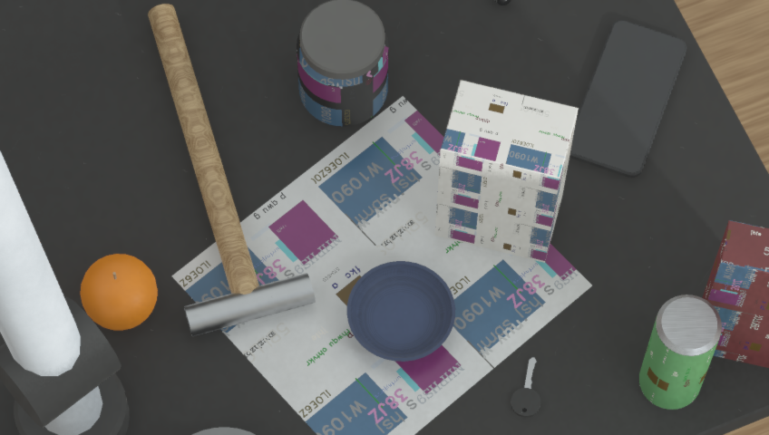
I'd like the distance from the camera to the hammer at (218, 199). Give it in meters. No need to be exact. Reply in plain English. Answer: The hammer at (218, 199) has a depth from the camera of 2.0m.
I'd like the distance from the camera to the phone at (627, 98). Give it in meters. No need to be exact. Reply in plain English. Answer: The phone at (627, 98) has a depth from the camera of 2.1m.
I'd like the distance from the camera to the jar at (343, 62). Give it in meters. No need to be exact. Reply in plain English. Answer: The jar at (343, 62) has a depth from the camera of 2.0m.
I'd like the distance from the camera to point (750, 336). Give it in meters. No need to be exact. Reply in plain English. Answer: Point (750, 336) has a depth from the camera of 1.9m.
